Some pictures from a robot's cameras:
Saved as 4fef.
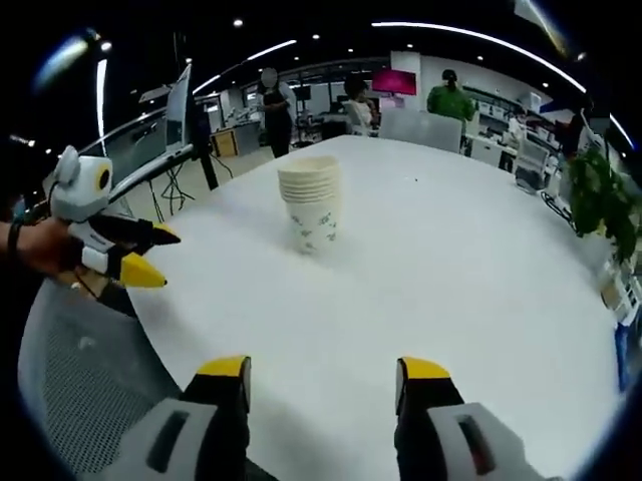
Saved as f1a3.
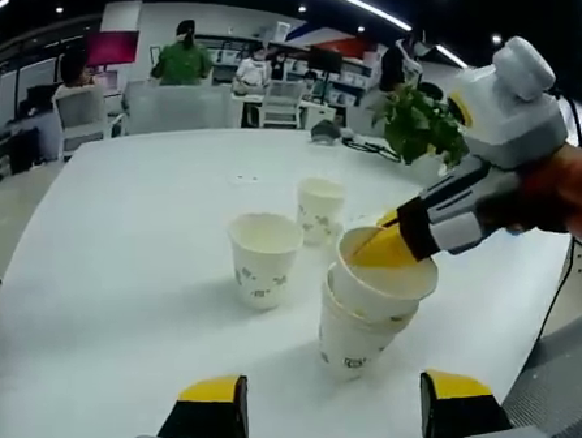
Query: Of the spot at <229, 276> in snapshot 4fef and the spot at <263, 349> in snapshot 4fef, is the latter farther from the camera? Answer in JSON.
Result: {"estimate": false}
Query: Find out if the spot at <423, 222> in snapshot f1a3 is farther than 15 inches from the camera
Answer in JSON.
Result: {"estimate": false}
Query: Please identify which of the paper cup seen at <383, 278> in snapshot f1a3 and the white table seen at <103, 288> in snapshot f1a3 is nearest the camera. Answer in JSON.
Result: {"estimate": "paper cup"}
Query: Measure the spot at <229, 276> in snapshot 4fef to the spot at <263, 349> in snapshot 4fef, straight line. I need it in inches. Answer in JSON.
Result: {"estimate_in": 4.9}
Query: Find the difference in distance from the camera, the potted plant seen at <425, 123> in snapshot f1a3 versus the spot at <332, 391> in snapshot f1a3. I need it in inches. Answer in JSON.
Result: {"estimate_in": 21.0}
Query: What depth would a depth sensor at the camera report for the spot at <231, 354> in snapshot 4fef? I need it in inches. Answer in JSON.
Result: {"estimate_in": 7.0}
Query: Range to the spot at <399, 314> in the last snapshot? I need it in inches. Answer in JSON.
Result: {"estimate_in": 6.3}
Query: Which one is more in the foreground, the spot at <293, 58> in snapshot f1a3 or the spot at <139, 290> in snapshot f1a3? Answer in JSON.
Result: {"estimate": "spot at <139, 290> in snapshot f1a3"}
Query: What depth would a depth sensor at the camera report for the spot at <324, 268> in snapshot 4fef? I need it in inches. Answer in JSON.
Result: {"estimate_in": 10.5}
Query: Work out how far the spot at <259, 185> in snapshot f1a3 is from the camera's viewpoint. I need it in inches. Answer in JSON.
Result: {"estimate_in": 23.4}
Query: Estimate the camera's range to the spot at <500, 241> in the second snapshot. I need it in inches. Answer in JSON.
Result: {"estimate_in": 21.3}
